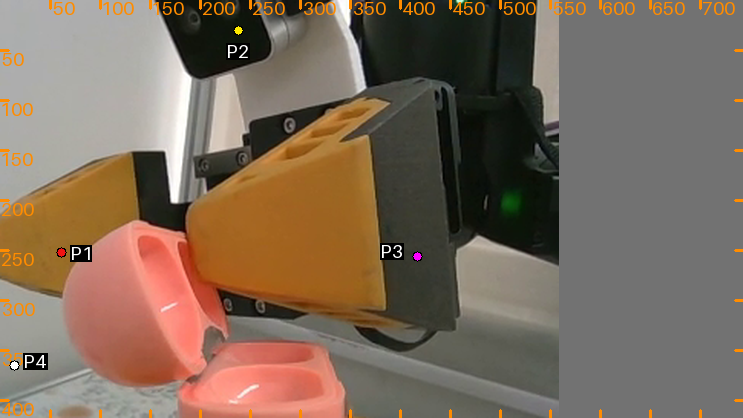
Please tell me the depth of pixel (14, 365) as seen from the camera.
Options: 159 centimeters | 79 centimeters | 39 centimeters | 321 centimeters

79 centimeters

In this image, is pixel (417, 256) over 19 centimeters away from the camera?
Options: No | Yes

No

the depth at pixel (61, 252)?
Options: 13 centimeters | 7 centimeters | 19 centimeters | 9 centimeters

19 centimeters

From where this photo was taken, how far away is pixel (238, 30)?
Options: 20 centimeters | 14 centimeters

20 centimeters

